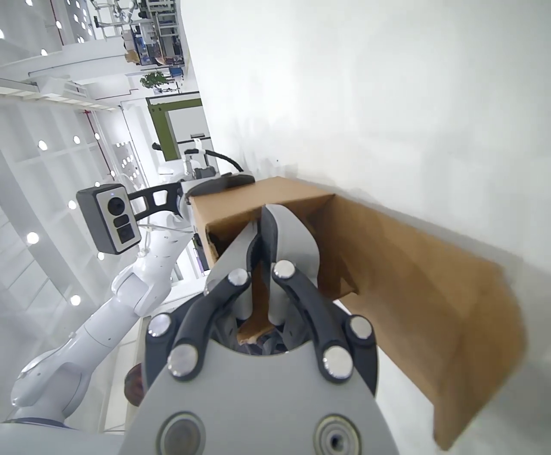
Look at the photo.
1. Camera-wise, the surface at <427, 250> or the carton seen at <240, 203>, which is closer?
the surface at <427, 250>
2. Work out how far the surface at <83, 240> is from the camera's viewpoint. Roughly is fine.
4.7 m
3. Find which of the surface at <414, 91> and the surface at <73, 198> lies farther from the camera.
the surface at <73, 198>
